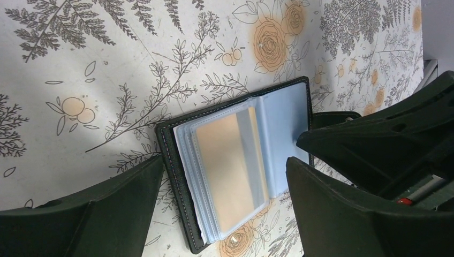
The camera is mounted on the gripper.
end effector to the card holder @ 227,144 axial (centimeters) ... 2
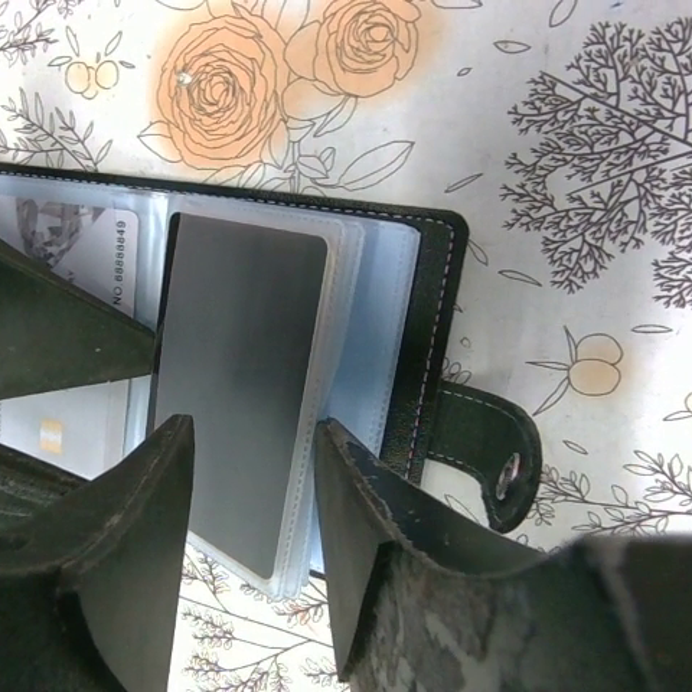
end effector to the plain grey card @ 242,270 axial (centimeters) ... 4
